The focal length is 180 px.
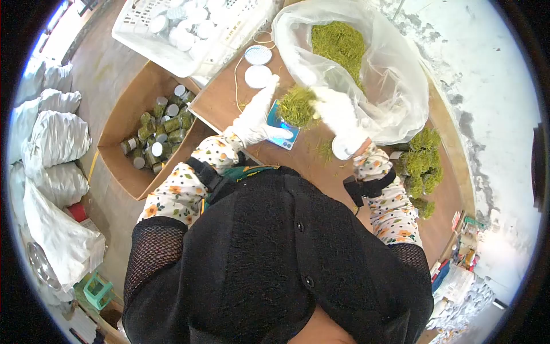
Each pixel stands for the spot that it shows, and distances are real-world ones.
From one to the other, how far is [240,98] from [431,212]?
33.77 inches

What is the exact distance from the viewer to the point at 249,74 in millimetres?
478

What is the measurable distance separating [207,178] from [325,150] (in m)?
0.377

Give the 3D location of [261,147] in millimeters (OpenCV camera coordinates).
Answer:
(-47, -64, 519)

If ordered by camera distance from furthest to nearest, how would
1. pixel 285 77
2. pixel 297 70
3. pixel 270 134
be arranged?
1. pixel 285 77
2. pixel 297 70
3. pixel 270 134

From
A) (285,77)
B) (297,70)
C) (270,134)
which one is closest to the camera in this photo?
(270,134)

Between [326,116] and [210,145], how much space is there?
9.09 inches

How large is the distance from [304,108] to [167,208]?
333 millimetres

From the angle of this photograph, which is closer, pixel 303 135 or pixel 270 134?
pixel 270 134

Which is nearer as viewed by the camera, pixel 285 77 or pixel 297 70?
pixel 297 70

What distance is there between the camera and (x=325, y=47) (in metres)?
0.506

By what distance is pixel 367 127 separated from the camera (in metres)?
0.429

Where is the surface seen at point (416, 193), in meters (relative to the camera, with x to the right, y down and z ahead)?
(0.497, 0.088, 0.481)

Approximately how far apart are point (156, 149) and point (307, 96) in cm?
93.2

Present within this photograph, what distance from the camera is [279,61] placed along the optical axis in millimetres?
495

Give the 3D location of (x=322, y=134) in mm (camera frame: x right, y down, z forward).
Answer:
(141, -106, 533)

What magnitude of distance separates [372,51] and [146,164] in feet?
4.449

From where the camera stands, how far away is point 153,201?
0.781 feet

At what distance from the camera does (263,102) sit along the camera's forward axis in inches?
14.09

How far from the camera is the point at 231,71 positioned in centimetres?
48.1

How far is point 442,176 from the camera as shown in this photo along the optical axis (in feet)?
1.646

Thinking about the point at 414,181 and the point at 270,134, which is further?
the point at 414,181

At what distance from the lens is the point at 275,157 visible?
0.533 m
